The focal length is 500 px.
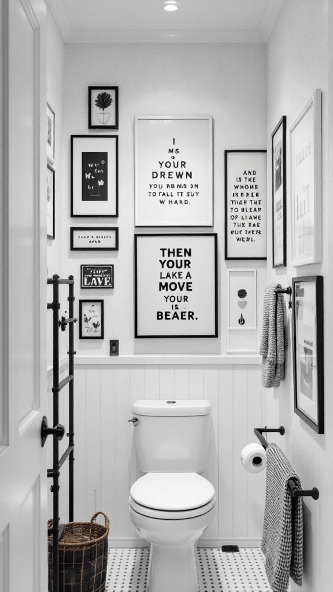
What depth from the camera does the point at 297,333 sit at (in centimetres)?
186

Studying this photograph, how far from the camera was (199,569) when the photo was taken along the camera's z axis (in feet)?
7.79

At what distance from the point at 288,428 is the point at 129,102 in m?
1.78

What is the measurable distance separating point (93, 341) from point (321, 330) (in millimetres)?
1377

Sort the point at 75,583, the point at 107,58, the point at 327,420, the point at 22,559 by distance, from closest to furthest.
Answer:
1. the point at 22,559
2. the point at 327,420
3. the point at 75,583
4. the point at 107,58

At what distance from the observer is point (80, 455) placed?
8.54ft

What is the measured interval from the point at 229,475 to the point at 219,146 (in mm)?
1714

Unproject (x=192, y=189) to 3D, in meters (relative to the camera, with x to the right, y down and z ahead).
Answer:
(0.13, -0.56, 2.62)

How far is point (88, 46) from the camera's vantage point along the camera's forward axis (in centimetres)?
259

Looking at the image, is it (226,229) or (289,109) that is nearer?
(289,109)

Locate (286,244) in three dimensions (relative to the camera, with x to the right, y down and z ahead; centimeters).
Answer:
(51, -22, 213)

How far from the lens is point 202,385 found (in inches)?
103

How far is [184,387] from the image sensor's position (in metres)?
2.61

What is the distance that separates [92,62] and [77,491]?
87.4 inches

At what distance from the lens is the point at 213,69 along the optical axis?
8.53 feet

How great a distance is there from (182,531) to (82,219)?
156 cm

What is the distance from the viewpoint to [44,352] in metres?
1.36

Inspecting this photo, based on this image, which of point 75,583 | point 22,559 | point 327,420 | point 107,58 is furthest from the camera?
point 107,58

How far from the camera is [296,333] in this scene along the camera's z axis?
6.15ft

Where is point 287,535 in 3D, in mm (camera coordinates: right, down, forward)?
(403, 799, 1682)

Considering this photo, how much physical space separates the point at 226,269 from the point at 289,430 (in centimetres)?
92

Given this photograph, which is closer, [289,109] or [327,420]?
[327,420]
